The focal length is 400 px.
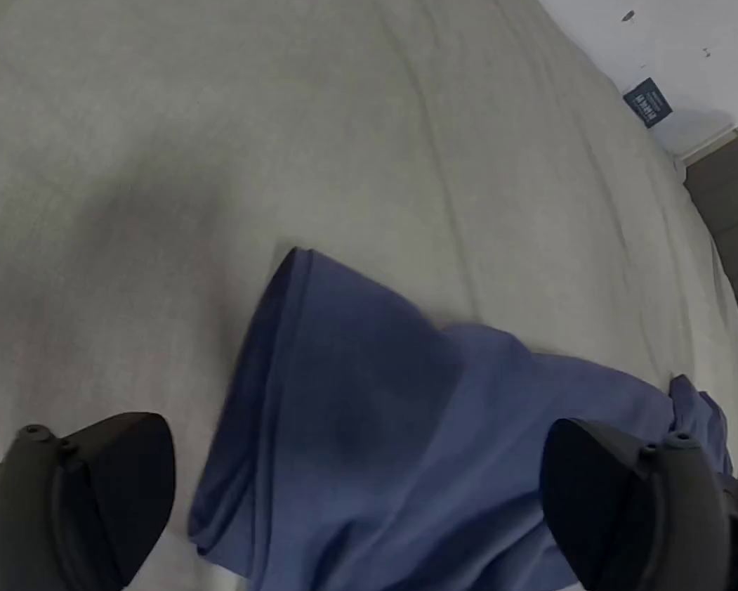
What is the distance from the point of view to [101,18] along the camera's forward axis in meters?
0.13

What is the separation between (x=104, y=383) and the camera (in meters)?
0.11

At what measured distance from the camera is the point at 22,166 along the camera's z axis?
10.4 cm

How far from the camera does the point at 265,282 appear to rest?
0.497 ft

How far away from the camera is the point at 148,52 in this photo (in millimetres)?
142

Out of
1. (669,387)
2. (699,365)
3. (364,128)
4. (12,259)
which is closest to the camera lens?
(12,259)

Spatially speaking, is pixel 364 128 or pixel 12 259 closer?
pixel 12 259

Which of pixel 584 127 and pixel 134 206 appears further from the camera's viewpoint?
pixel 584 127

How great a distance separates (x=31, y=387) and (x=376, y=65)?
25.2 centimetres

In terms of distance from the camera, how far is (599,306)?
1.057 feet

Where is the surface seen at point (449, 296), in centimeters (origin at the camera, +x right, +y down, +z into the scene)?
(4.2, 0.1, 20.8)

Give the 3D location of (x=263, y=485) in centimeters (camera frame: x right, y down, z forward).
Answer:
(-3.5, 6.5, 12.5)

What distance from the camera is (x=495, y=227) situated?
253 millimetres

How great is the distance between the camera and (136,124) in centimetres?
13.4

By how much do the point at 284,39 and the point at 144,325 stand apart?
0.17 meters

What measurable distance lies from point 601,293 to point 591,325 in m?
0.05

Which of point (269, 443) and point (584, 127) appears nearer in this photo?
point (269, 443)

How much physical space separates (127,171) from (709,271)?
115.0 centimetres

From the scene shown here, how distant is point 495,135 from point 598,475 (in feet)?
0.92

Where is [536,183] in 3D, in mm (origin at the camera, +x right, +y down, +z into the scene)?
(144, -92, 313)

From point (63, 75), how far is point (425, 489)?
23.1cm

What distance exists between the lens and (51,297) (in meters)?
0.10

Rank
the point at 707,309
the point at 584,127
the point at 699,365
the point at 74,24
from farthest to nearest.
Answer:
the point at 707,309, the point at 699,365, the point at 584,127, the point at 74,24
